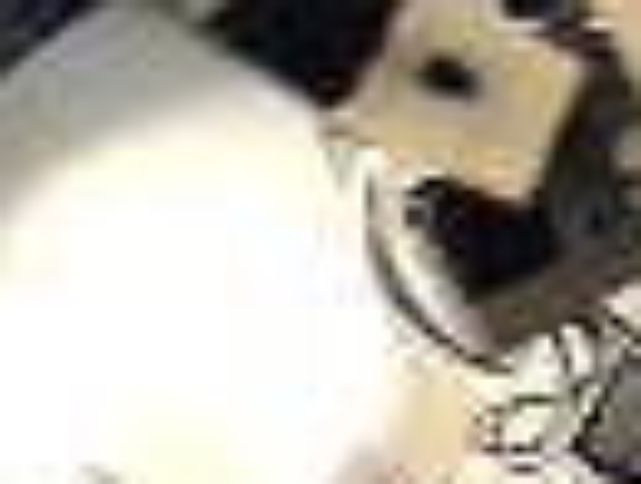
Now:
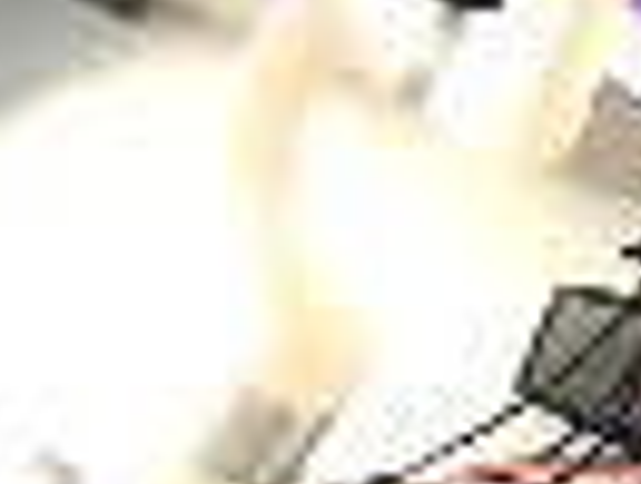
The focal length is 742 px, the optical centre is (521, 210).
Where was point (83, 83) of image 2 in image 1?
[180, 118]
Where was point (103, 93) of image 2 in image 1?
[201, 129]
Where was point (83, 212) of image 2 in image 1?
[169, 244]
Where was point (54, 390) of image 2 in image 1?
[128, 415]
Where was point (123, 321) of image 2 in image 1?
[201, 354]
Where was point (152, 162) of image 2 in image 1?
[239, 202]
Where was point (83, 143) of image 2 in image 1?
[173, 177]
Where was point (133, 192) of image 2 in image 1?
[218, 229]
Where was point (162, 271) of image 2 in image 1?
[243, 309]
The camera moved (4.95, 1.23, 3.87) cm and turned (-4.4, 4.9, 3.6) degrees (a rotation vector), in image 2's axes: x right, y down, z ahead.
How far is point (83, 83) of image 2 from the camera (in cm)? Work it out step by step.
In image 1: (180, 118)
Lens distortion: too large to triangulate
Depth: about 236.8 cm
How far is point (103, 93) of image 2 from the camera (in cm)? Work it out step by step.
In image 1: (201, 129)
Lens distortion: too large to triangulate
Depth: about 236.1 cm
